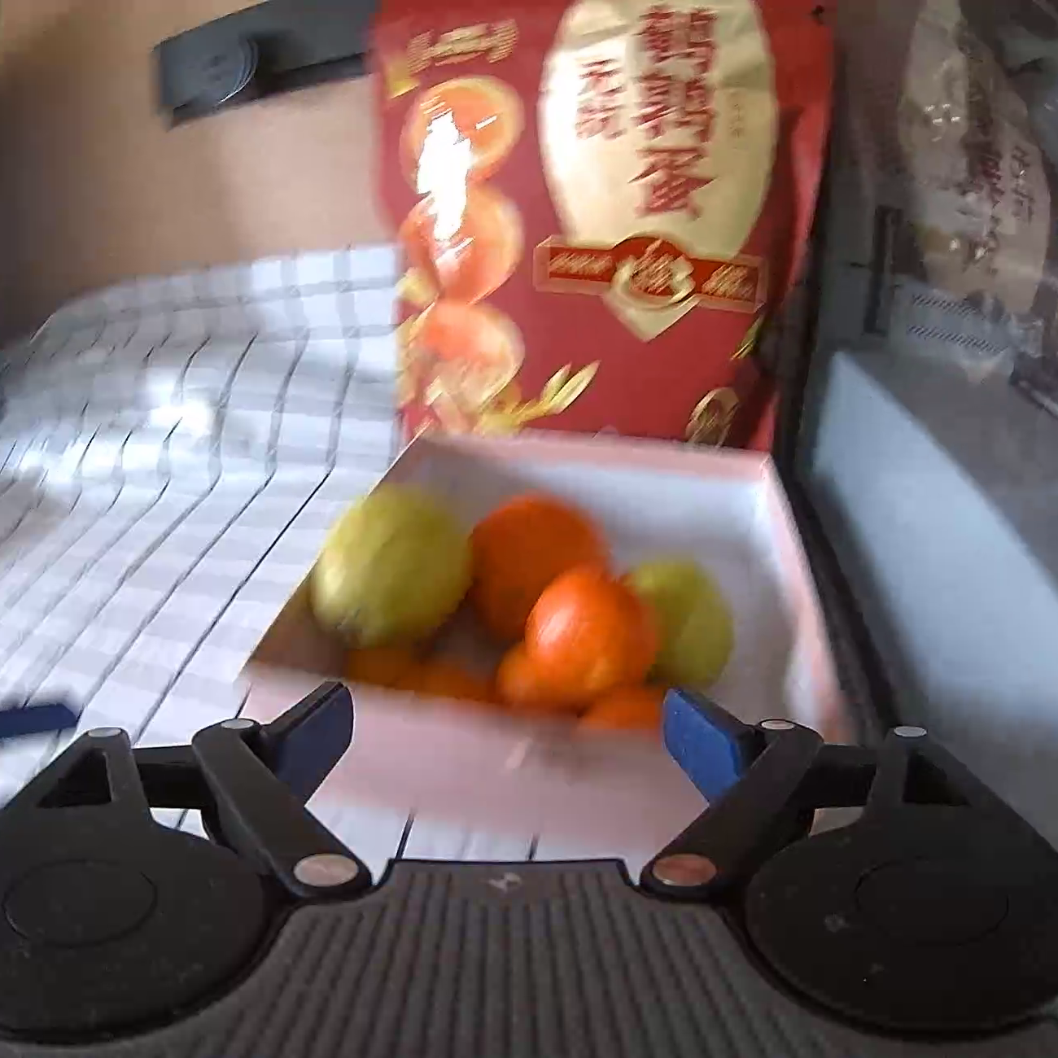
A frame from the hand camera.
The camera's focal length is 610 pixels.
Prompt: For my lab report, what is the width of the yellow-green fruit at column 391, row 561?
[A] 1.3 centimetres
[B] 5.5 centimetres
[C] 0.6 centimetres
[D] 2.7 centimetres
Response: B

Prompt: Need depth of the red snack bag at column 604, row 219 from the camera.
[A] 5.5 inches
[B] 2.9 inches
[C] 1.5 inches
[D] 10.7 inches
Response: D

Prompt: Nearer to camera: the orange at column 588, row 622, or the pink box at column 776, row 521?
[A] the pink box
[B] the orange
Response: B

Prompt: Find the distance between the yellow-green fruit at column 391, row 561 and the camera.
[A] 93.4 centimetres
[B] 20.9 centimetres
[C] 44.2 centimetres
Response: B

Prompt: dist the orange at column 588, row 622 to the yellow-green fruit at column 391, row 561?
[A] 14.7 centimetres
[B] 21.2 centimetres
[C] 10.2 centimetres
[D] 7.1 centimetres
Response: D

